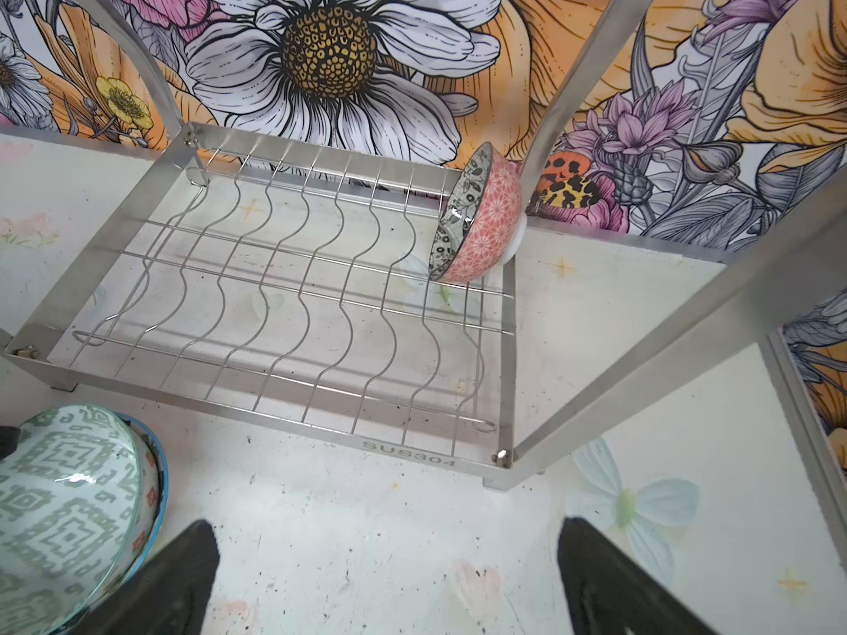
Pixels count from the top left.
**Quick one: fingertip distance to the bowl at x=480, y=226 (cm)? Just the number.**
23.0

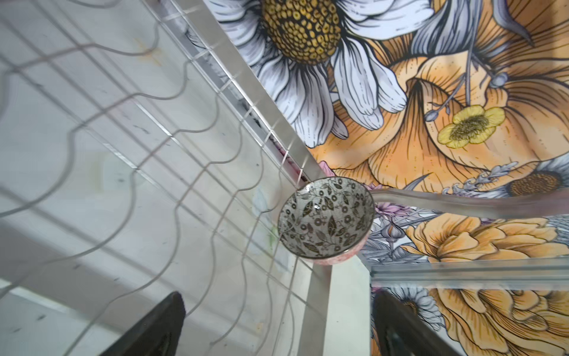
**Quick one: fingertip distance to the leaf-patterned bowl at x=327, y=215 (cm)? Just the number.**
20.8

